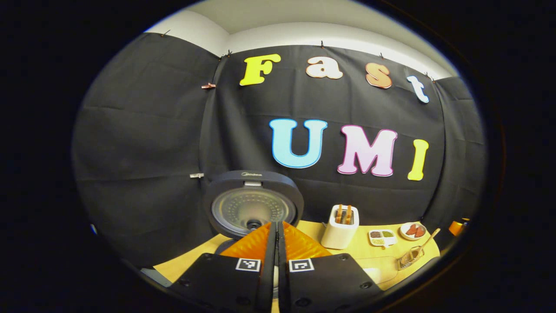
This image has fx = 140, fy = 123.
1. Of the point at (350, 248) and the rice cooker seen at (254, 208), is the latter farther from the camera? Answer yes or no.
no
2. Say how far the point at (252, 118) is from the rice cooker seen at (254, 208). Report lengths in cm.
Roughly 71.4 centimeters.
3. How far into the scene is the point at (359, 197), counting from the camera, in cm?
Around 65.8 centimeters.
